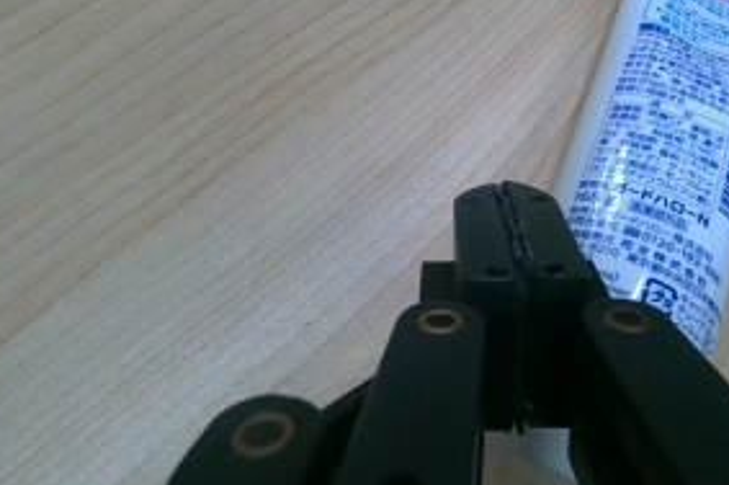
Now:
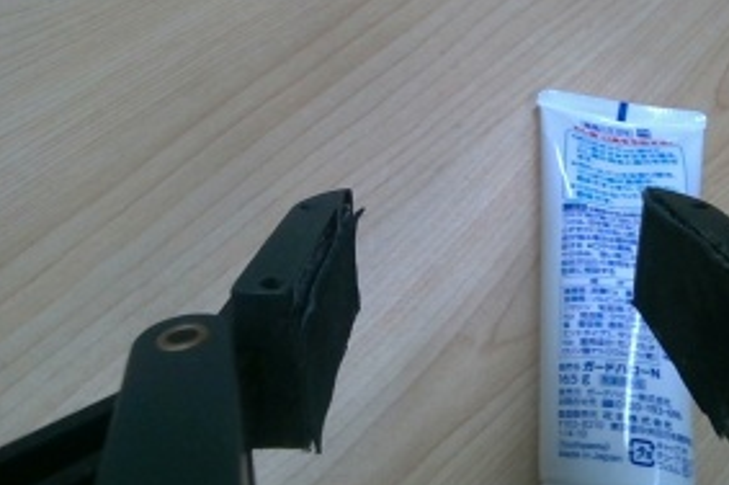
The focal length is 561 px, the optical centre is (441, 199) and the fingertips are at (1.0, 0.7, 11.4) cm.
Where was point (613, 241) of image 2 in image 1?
[691, 73]
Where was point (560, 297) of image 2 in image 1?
[606, 111]
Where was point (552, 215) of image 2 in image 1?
[625, 25]
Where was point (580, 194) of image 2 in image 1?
[665, 20]
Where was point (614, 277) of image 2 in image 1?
[682, 107]
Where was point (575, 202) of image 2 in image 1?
[657, 24]
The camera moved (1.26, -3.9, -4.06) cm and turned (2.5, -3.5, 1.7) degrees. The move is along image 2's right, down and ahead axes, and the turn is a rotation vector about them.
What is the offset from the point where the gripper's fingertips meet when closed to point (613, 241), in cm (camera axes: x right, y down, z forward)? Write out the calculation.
In image 1: (691, 73)
Lens distortion: small
Without the rotation = (691, 73) rotated by (-2.5, 3.5, -1.7) degrees = (727, 87)
Disparity in y = 87 - 241 = -154 px
Pixels from centre = 87 - 199 = -112 px
Depth = (focal length * move down - pixels from centre * move ahead) / disparity = (561 * (-3.9) - (-112) * (-4.06)) / (-154) = (-2187.9 - 454.72) / (-154) = -2642.62 / (-154) = 17.2 cm
Right of the camera = (x - centre x) * depth / focal length = (613 - 441) * 17.2 / 561 = 5.3 cm
Down from the camera = (y - centre y) * depth / focal length = (241 - 199) * 17.2 / 561 = 1.3 cm
Offset = (right, down, depth) - fingertips = (5.3, 1.3, 17.2) - (1.0, 0.7, 11.4) = (4.3, 0.6, 5.8) cm
Between the fingers? no
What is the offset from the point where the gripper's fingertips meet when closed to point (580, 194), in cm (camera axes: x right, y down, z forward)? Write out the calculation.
In image 1: (665, 20)
Lens distortion: small
Without the rotation = (665, 20) rotated by (-2.5, 3.5, -1.7) degrees = (697, 35)
Disparity in y = 35 - 194 = -159 px
Pixels from centre = 35 - 199 = -164 px
Depth = (focal length * move down - pixels from centre * move ahead) / disparity = (561 * (-3.9) - (-164) * (-4.06)) / (-159) = (-2187.9 - 665.84) / (-159) = -2853.74 / (-159) = 17.9 cm
Right of the camera = (x - centre x) * depth / focal length = (580 - 441) * 17.9 / 561 = 4.4 cm
Down from the camera = (y - centre y) * depth / focal length = (194 - 199) * 17.9 / 561 = -0.2 cm
Offset = (right, down, depth) - fingertips = (4.4, -0.2, 17.9) - (1.0, 0.7, 11.4) = (3.4, -0.9, 6.5) cm
Between the fingers? no
